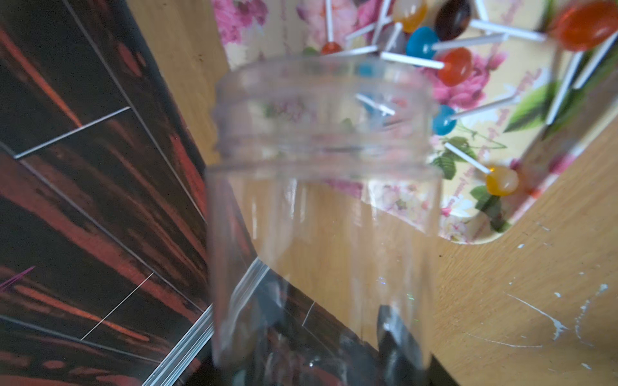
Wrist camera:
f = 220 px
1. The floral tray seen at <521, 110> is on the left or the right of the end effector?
Right.
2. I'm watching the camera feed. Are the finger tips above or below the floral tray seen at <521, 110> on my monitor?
Below.
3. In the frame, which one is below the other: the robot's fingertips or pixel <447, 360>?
Pixel <447, 360>.
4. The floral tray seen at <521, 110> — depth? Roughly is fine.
0.10 m.
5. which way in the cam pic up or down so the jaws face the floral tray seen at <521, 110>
Up.
